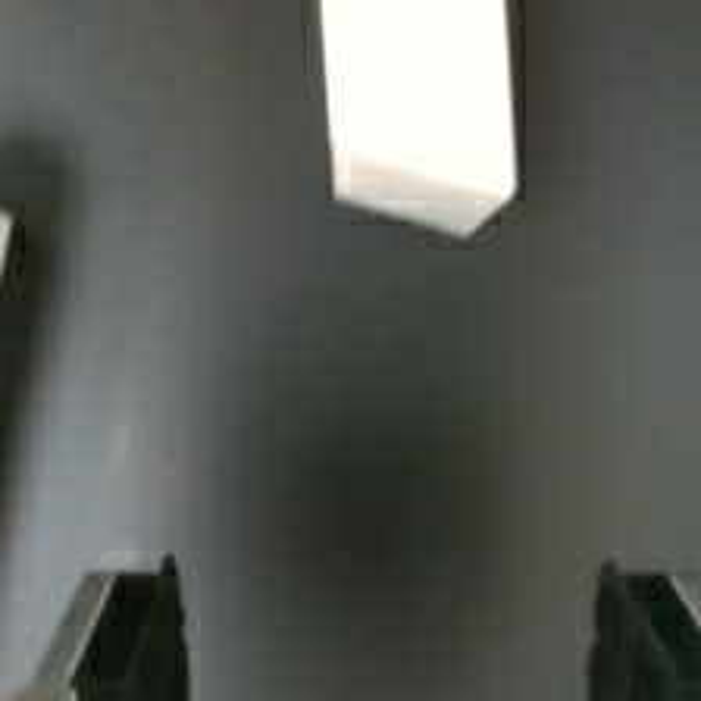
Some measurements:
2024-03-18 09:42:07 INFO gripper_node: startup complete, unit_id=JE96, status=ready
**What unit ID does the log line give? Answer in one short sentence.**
The unit ID is JE96.

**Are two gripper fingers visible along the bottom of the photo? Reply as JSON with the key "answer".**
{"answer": "yes"}

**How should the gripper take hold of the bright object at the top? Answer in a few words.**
Grip it by its long sides.

**How far away does the point at pixel (417, 111) sit from the point where this was shot (cm)?**
That's 9.4 cm.

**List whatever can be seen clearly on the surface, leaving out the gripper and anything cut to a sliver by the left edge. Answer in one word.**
Block

**Given the point at (430, 32) and the point at (233, 389), return the one farther from the camera.**
The point at (233, 389).

**Please tell me the depth of the point at (383, 499) as seen from the camera. Answer in cm.**
Maybe 12.8 cm.

